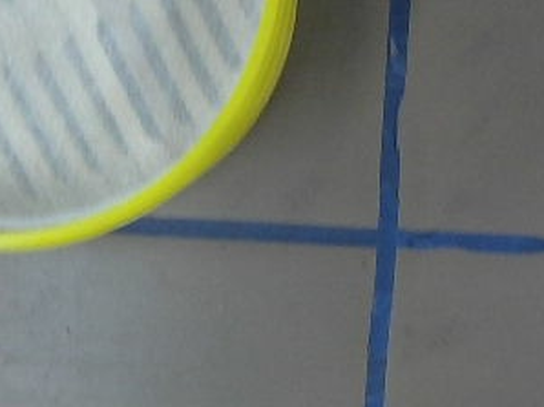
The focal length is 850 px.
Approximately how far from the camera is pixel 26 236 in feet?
1.100

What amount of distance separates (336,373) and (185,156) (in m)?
0.177

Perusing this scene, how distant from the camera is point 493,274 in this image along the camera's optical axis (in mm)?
429

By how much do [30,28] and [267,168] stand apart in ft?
0.445

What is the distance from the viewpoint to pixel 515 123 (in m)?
0.418

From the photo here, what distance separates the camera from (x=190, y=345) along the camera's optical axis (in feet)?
1.451

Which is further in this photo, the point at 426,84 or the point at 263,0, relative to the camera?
the point at 426,84

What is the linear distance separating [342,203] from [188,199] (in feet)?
0.254

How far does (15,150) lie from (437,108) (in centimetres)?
19.9

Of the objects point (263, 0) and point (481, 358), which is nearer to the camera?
point (263, 0)

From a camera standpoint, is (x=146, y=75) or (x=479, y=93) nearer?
(x=146, y=75)

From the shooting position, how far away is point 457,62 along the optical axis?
416mm

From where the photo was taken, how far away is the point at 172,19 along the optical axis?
0.338 meters

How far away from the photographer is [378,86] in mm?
419

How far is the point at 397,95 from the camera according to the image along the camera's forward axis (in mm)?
419

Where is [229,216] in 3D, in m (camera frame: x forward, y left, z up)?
(0.432, 0.022, -0.007)

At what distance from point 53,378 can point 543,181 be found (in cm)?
27.2

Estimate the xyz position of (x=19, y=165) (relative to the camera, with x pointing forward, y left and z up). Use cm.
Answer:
(35.0, 10.2, 1.5)

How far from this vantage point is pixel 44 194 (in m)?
0.350

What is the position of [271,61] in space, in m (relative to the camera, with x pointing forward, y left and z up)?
(0.336, 0.000, 0.056)

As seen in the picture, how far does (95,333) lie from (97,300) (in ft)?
0.058
